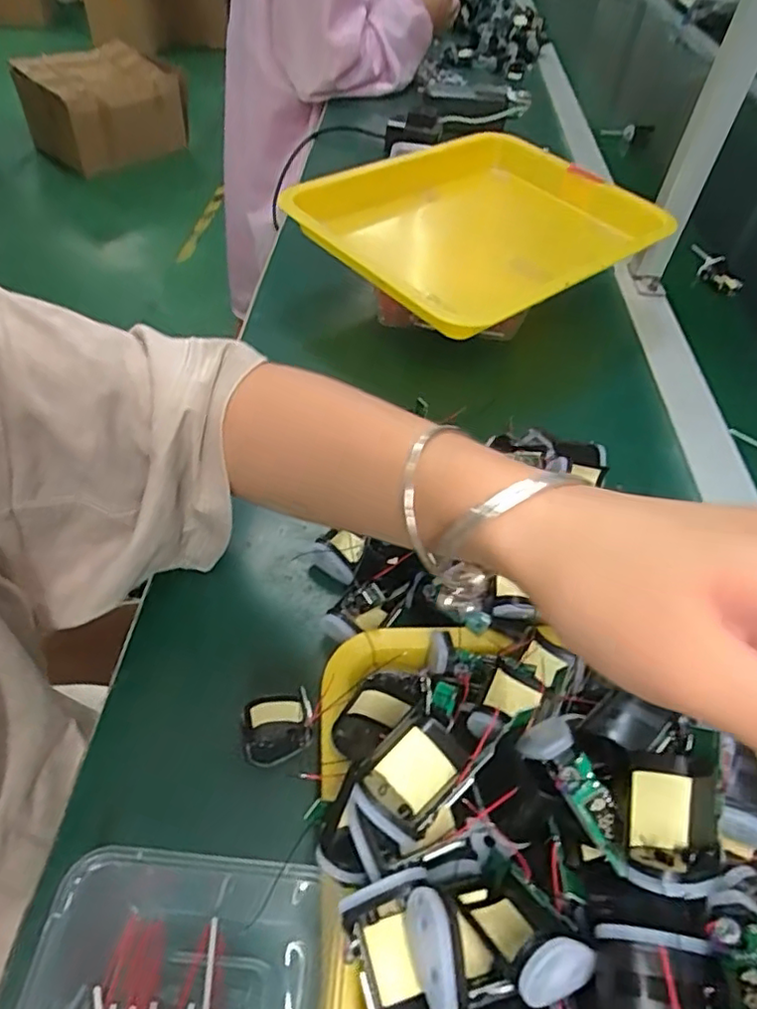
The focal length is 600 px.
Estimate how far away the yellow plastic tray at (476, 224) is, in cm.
60.0
